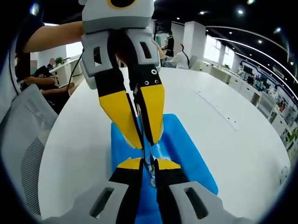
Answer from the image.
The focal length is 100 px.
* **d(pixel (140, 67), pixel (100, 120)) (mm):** 209
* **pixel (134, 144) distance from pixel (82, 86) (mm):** 494
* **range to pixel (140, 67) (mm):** 80
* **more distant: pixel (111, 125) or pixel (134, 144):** pixel (111, 125)
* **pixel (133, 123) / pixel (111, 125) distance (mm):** 101
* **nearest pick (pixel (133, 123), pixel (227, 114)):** pixel (133, 123)
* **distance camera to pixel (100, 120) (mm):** 237
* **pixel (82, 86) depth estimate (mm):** 402
